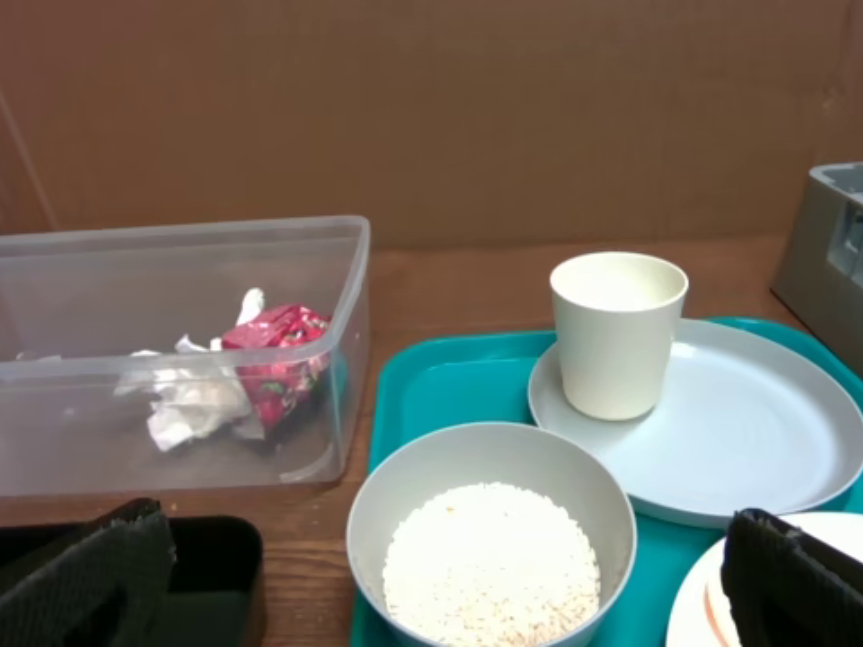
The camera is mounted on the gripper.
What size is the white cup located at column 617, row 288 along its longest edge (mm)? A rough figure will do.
102 millimetres
